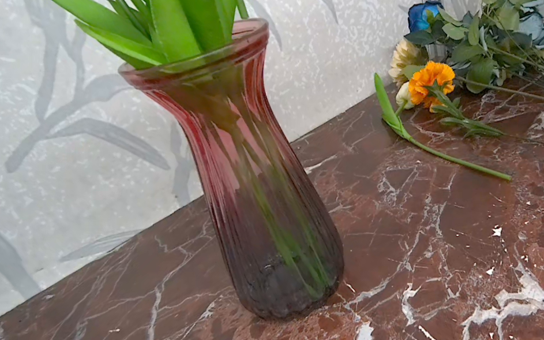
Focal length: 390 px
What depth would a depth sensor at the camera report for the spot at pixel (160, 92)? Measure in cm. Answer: 26.9
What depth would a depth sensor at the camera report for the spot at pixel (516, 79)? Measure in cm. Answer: 56.8
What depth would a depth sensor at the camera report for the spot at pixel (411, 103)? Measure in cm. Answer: 60.9
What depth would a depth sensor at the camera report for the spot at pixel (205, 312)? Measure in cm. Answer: 40.1
